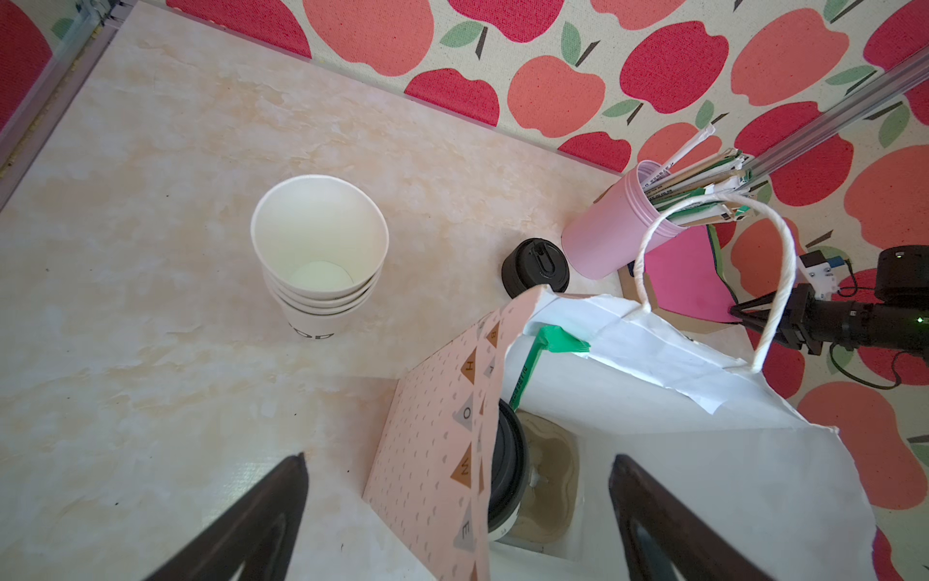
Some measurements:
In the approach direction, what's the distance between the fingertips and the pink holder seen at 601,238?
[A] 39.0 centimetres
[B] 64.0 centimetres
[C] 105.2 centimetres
A
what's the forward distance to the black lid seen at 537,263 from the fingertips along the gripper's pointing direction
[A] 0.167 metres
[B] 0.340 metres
B
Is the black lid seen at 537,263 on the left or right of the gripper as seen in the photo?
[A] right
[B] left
A
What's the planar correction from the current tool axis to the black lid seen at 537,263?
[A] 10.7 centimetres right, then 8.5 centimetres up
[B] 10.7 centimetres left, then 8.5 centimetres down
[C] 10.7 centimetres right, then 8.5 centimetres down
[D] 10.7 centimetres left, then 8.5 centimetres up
C
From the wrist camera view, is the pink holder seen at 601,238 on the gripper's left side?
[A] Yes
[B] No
B
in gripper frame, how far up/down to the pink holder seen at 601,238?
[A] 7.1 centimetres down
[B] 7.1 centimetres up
A
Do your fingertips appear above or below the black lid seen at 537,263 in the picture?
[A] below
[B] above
A
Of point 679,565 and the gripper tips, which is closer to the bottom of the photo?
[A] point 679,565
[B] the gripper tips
A
